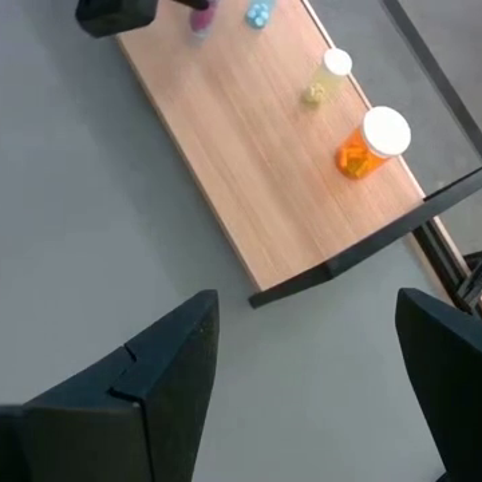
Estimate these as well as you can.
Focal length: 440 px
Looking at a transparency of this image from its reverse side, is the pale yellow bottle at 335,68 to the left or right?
left
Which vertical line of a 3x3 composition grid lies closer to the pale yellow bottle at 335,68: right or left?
right
